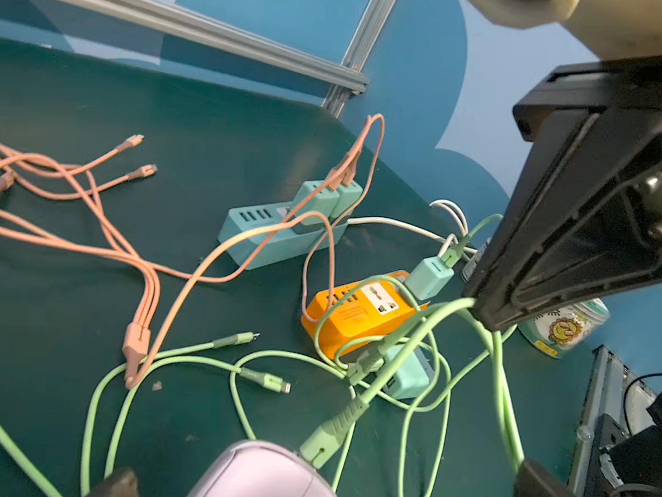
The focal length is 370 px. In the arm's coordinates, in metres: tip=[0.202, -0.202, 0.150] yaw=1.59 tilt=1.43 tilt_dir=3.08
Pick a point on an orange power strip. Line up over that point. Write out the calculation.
Orange power strip: pixel (353, 313)
Where the gripper would land: below the image
Offset right in the image ≈ 0.080 m
Offset up in the image ≈ 0.183 m
Image right, in the arm's axes = (cos(yaw), sin(yaw)) = (cos(1.59), sin(1.59)) = (-0.019, 1.000)
Image up, in the arm's axes = (-sin(yaw), cos(yaw)) = (-1.000, -0.019)
Move = offset right × image right + offset up × image up = 0.080 × (-0.019, 1.000) + 0.183 × (-1.000, -0.019) = (-0.185, 0.077) m
New position = tip + move = (0.202, -0.202) + (-0.185, 0.077) = (0.017, -0.125) m
Distance to move = √((-0.185)² + 0.077²) = 0.200 m
Lined up before the move (within 0.02 m)? 0.200 ≥ 0.02, so no
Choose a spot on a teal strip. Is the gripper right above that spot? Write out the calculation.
Teal strip: pixel (280, 239)
Where the gripper would land: below the image
Offset right in the image ≈ 0.008 m
Offset up in the image ≈ 0.238 m
Image right, in the arm's axes = (cos(yaw), sin(yaw)) = (cos(1.59), sin(1.59)) = (-0.019, 1.000)
Image up, in the arm's axes = (-sin(yaw), cos(yaw)) = (-1.000, -0.019)
Move = offset right × image right + offset up × image up = 0.008 × (-0.019, 1.000) + 0.238 × (-1.000, -0.019) = (-0.238, 0.003) m
New position = tip + move = (0.202, -0.202) + (-0.238, 0.003) = (-0.036, -0.199) m
Distance to move = √((-0.238)² + 0.003²) = 0.238 m
Lined up (within 0.02 m)? 0.238 ≥ 0.02, so no
